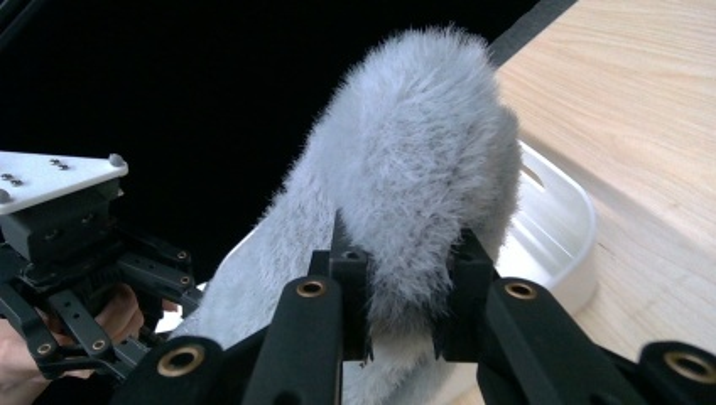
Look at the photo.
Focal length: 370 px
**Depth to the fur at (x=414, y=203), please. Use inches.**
3.2

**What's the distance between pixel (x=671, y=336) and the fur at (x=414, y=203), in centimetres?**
23.9

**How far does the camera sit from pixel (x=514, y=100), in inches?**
15.0

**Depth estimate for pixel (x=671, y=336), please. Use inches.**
8.7

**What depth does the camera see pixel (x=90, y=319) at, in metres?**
0.195

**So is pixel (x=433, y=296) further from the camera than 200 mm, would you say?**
no

